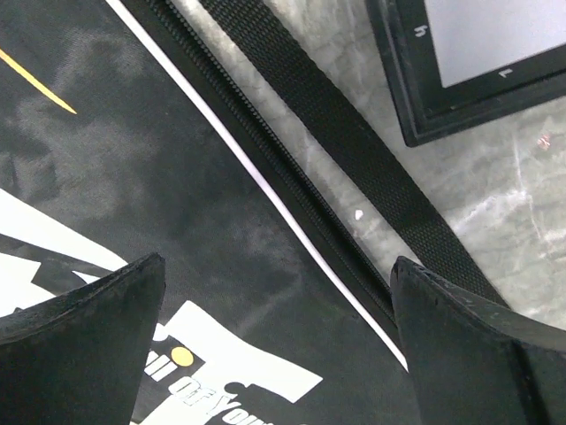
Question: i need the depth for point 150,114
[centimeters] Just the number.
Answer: 13.6

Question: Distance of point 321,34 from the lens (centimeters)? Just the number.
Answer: 12.9

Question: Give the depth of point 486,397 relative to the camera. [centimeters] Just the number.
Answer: 7.3

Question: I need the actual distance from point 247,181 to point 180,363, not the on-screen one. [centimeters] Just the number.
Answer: 10.9

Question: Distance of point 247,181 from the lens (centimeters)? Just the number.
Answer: 14.7

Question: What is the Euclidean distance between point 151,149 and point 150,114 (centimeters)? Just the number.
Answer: 1.3

